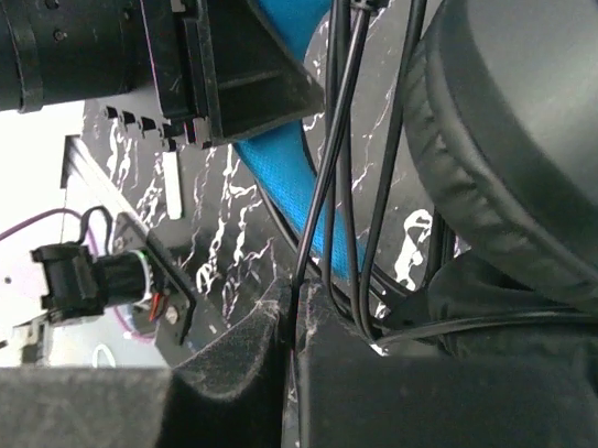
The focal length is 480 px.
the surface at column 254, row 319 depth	105 mm
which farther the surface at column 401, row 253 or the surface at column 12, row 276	The surface at column 12, row 276
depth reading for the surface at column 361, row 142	333 mm
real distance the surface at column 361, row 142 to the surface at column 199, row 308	283 mm
